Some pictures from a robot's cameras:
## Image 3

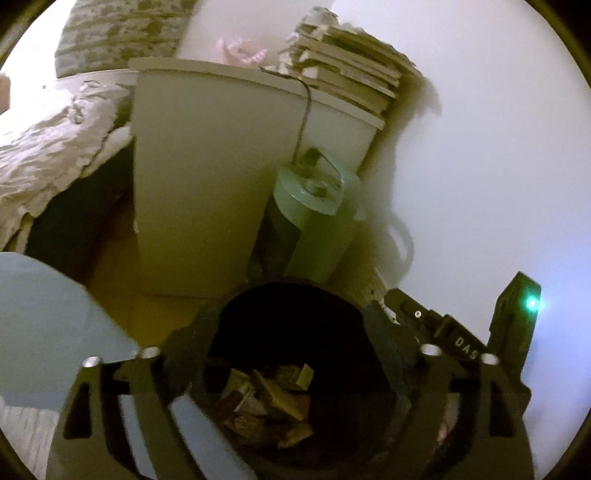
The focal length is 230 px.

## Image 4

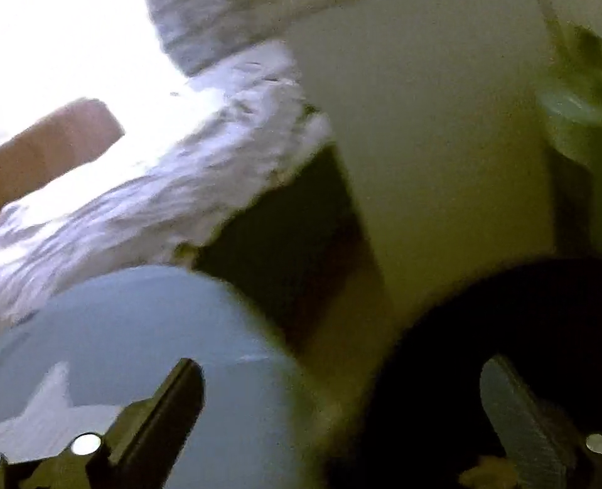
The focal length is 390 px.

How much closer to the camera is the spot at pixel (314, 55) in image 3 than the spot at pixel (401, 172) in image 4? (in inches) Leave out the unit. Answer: 10.4
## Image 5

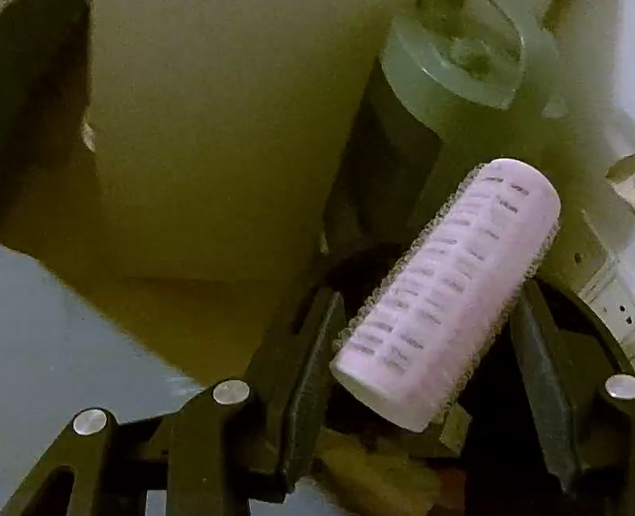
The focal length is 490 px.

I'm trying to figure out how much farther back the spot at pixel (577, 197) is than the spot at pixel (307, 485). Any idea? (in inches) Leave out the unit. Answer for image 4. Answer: 7.1
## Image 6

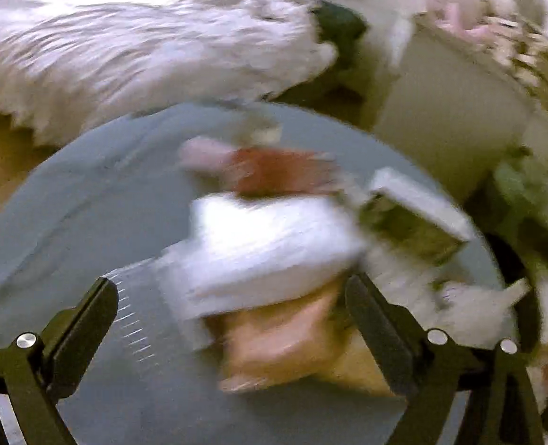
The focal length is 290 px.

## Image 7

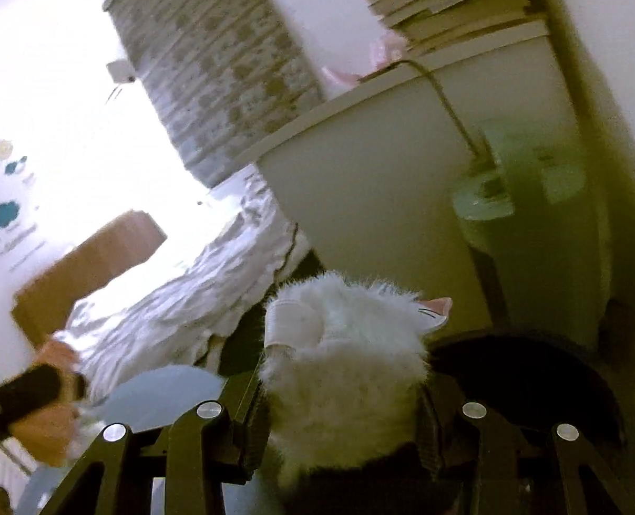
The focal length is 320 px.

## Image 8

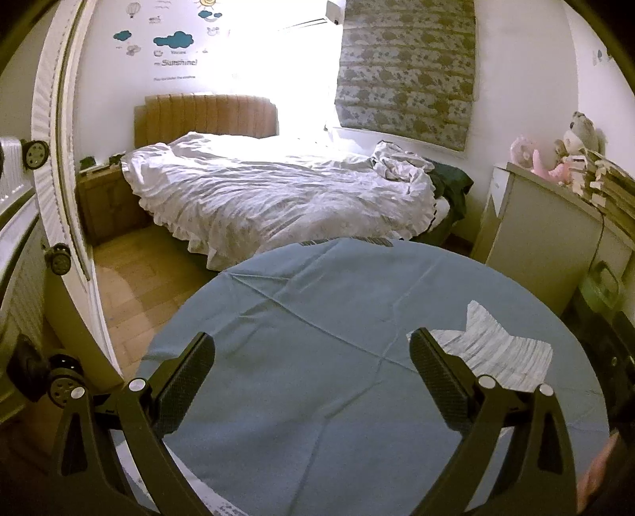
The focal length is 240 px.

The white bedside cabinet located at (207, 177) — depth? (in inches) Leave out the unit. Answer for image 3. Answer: 18.1
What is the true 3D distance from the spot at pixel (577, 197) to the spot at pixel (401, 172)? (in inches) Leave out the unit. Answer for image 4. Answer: 12.5
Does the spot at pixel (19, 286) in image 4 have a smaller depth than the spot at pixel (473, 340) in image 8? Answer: Nope
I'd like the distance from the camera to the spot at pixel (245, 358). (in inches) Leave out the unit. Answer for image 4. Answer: 8.4
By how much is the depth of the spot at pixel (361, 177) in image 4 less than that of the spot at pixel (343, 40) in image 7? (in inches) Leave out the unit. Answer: 24.1
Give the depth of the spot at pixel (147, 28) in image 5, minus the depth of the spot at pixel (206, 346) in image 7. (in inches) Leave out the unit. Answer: -12.3
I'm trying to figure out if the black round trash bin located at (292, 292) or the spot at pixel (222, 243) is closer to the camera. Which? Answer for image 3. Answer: black round trash bin located at (292, 292)
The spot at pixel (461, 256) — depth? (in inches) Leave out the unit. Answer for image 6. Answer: 11.5
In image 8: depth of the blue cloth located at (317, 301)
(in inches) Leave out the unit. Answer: 9.6
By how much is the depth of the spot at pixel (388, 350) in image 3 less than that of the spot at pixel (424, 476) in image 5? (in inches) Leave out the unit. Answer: 13.9
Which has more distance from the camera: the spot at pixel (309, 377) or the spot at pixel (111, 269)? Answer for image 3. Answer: spot at pixel (111, 269)
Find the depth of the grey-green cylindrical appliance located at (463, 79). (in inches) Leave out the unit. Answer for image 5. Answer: 14.2
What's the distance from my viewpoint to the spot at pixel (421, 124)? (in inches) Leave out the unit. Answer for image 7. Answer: 18.2
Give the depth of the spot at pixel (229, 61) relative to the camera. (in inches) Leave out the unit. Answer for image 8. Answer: 67.4
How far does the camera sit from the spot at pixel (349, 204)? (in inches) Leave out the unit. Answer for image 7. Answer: 23.4
